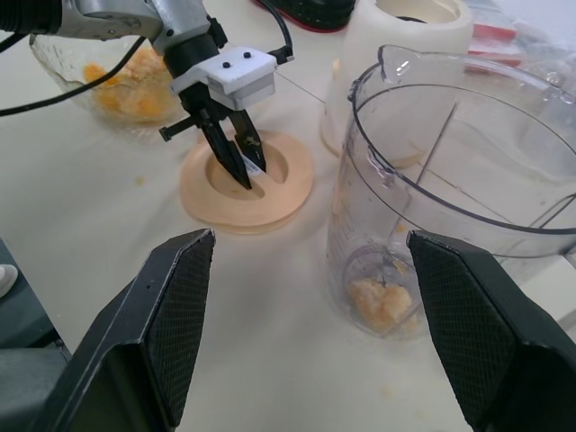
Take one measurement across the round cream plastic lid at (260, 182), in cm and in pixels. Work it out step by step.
Actual size ≈ 13.6 cm
Endpoints: (180, 182), (312, 182)
Size in the image = 312 − 180 = 132 px
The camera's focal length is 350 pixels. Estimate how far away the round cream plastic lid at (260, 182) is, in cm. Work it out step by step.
Depth = focal length × actual size / size in the image = 350 × 13.6 / 132 = 36.1 cm
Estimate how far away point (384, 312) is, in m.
0.261
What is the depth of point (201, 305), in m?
0.088
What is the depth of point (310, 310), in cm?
29.4
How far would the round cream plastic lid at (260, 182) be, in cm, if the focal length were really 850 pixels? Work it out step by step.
Depth = focal length × actual size / size in the image = 850 × 13.6 / 132 = 87.6 cm
